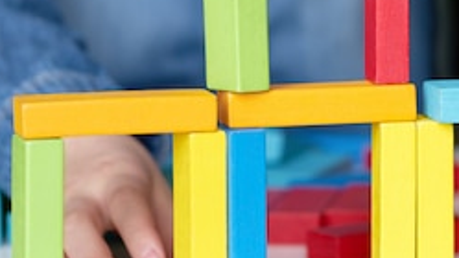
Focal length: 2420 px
- Camera-to-block tower range? Answer in a sentence.
- Its depth is about 35.6 in.
- How far off is the vertical green block at 37,238 from whoever took this picture? Answer in a sentence.
- It's roughly 34.9 in from the lens.
- Range to the vertical yellow block at 200,227? Tell me briefly.
- Around 35.5 in.
- Distance of the spot at 157,118 from camera < 50 in? Return a boolean.
- True
